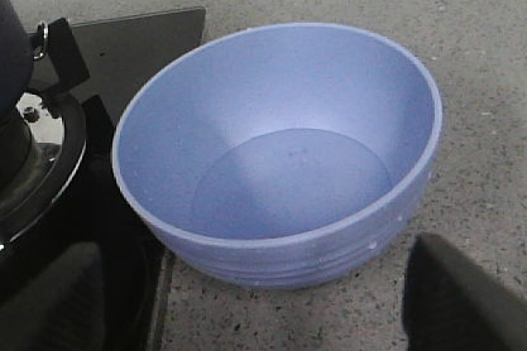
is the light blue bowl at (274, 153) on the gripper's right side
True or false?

True.

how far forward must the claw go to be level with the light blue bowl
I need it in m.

Approx. 0.220 meters.

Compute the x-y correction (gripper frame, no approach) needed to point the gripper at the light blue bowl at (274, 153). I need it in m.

0.012 meters right, 0.072 meters down.

